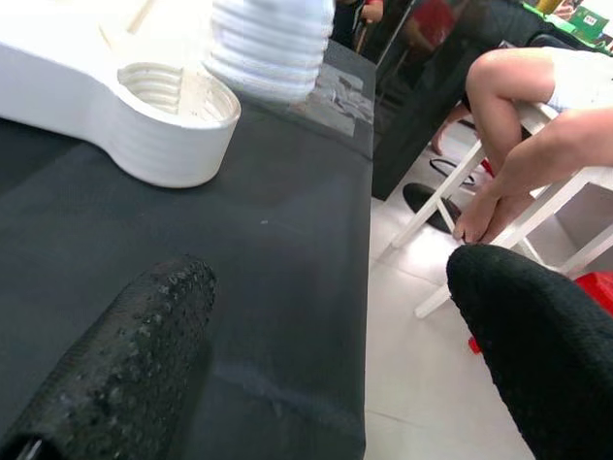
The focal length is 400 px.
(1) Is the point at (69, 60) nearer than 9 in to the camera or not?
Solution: yep
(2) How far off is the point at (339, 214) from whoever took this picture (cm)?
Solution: 23.6 cm
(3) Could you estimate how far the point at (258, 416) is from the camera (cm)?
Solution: 13.3 cm
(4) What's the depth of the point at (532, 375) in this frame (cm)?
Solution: 7.1 cm
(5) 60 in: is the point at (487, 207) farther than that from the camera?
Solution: nope
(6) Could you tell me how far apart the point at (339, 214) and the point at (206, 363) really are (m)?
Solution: 0.125 m
